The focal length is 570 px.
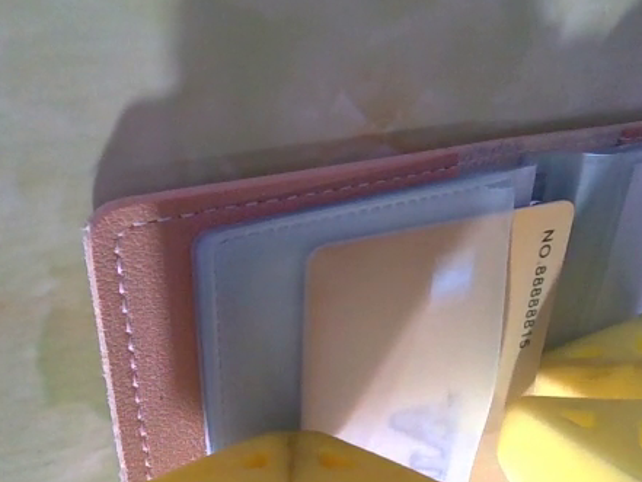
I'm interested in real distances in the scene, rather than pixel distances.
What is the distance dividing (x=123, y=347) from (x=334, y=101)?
4.5 cm

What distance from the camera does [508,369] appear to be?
0.372 feet

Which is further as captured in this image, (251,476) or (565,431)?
(565,431)

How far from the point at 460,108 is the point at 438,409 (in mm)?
55

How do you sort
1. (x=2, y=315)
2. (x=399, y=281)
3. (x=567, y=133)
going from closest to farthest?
(x=2, y=315), (x=399, y=281), (x=567, y=133)

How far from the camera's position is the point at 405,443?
106 millimetres

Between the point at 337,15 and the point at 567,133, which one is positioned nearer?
the point at 337,15

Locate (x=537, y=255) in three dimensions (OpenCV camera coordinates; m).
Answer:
(0.038, 0.003, 0.104)

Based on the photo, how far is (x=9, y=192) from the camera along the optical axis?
64mm

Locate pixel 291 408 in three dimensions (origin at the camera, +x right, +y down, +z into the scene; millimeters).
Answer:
(-5, 26, 90)

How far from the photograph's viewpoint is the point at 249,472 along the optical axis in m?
0.07

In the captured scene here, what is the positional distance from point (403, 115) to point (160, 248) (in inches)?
1.70

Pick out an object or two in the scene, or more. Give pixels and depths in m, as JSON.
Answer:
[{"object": "open holder", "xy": [147, 335], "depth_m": 0.076}]

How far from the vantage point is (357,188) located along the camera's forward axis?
8.6cm

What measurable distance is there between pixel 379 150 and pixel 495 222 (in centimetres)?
2.3

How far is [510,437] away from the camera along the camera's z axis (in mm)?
114

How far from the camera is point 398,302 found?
92 mm

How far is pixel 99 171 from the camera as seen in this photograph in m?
0.07
